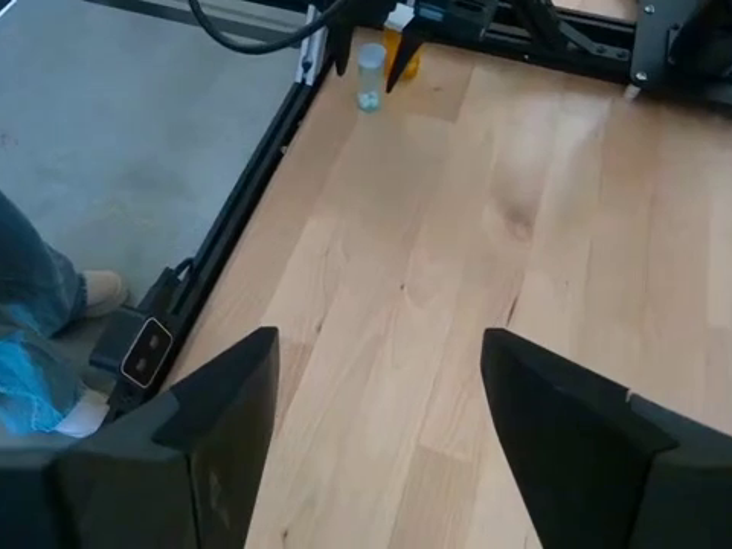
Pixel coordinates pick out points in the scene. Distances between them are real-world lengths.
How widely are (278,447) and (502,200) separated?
0.283 meters

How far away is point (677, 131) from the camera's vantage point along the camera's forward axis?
0.491 meters

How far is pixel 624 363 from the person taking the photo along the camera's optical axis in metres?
0.382

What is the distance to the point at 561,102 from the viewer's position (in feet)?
1.658

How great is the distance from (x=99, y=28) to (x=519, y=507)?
2.044 meters

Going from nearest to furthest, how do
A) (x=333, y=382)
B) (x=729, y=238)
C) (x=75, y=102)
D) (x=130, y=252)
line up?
(x=333, y=382) < (x=729, y=238) < (x=130, y=252) < (x=75, y=102)

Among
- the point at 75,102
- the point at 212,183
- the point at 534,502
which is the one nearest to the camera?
the point at 534,502

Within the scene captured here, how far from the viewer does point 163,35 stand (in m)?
1.697

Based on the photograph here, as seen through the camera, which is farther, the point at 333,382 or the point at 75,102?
the point at 75,102

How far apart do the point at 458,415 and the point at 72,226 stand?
1.349 m

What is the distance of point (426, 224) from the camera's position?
0.435m

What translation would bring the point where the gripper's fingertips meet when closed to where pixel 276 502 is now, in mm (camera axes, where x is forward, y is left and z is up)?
(219, 64, -136)

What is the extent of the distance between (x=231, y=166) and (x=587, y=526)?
147.2 centimetres

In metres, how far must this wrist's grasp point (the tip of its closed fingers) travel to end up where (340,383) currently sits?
0.266

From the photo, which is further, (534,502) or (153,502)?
(534,502)

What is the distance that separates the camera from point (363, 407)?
359 millimetres

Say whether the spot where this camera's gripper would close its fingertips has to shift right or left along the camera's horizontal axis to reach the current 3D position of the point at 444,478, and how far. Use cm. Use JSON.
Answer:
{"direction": "right", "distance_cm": 4.9}

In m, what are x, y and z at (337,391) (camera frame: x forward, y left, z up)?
(0.365, 0.022, -0.086)

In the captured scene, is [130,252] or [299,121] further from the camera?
[130,252]

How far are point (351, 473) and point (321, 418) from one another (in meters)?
0.043

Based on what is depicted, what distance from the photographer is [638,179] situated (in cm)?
46.3

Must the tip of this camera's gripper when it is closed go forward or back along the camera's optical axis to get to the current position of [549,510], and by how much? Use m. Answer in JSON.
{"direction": "back", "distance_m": 0.027}

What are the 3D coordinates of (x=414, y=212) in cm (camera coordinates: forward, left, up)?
(43.9, -4.1, 5.5)

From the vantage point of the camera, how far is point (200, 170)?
143.0 cm

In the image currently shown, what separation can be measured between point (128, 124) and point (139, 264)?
529 millimetres

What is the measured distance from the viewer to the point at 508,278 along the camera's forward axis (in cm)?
41.2

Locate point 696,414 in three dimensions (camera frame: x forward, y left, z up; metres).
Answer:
(0.366, -0.236, -0.100)
